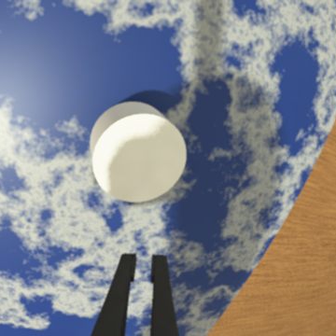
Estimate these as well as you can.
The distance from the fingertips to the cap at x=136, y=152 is 5.4 centimeters.
